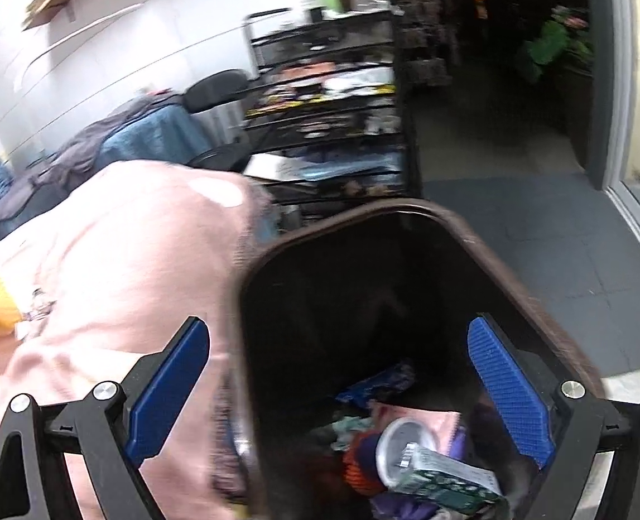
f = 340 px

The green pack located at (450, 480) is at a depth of 270 millimeters.
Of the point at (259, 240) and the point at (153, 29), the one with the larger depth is the point at (153, 29).
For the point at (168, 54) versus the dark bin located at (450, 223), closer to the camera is the dark bin located at (450, 223).
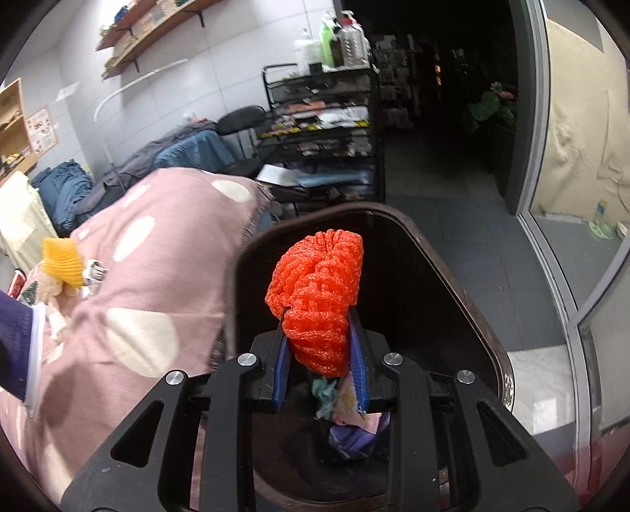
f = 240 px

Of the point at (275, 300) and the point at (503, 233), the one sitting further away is the point at (503, 233).
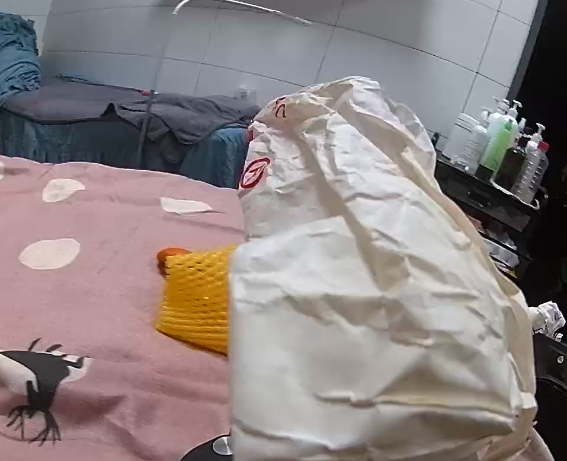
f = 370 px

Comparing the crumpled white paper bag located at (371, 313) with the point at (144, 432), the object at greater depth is the point at (144, 432).
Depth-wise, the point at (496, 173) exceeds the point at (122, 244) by 543 millimeters.
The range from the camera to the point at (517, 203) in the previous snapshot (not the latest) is 1077 millimeters.
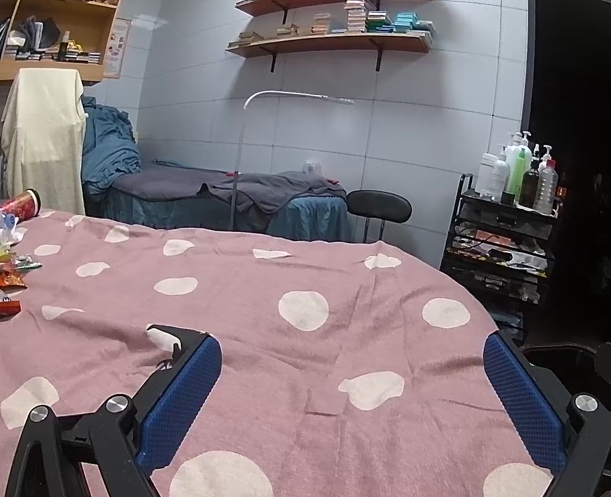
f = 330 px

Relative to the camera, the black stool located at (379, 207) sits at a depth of 1477 millimeters.
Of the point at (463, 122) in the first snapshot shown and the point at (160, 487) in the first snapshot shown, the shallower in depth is the point at (160, 487) in the first snapshot shown.
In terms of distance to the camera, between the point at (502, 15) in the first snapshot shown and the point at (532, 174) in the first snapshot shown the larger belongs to the point at (502, 15) in the first snapshot shown.
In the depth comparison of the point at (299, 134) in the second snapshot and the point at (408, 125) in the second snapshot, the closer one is the point at (299, 134) in the second snapshot.
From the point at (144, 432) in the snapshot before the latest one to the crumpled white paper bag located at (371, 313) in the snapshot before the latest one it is 172 millimeters.
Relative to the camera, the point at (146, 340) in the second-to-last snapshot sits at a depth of 248 millimeters.
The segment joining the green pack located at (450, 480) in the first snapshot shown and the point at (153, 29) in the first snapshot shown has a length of 1712 millimeters.
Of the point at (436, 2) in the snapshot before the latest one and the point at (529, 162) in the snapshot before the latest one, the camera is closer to the point at (529, 162) in the snapshot before the latest one.
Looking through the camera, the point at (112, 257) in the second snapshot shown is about 231 millimeters away.
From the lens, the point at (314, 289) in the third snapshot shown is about 62 millimeters away.
